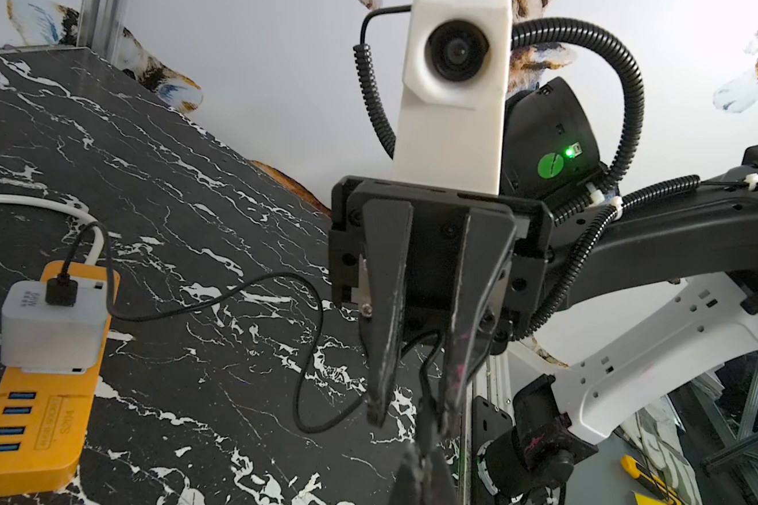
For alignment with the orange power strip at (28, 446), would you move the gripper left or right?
left
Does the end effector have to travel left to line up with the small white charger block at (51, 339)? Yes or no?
yes
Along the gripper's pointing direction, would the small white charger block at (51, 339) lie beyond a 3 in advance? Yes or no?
yes
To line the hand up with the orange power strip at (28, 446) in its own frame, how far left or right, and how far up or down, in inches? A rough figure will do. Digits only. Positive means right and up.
(-10, -5)
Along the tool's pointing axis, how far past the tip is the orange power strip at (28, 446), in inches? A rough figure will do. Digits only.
4
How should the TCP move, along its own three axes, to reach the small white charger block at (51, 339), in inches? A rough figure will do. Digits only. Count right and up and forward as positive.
(-10, -3, 6)
